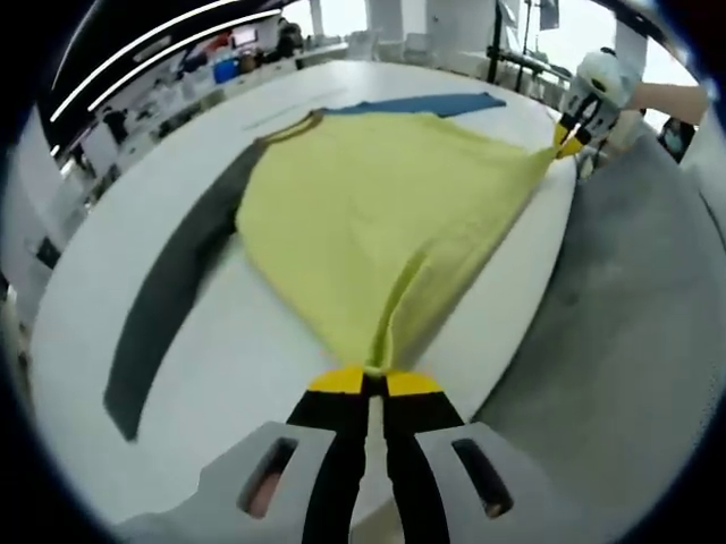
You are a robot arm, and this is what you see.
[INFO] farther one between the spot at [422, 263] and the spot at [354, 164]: The spot at [354, 164]
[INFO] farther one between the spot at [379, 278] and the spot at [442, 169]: The spot at [442, 169]
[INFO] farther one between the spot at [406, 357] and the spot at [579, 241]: The spot at [579, 241]
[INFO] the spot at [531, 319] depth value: 0.151 meters
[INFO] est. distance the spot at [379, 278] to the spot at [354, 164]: 0.170 meters
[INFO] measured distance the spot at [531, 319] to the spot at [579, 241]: 0.144 meters
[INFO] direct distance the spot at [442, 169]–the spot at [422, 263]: 0.153 meters
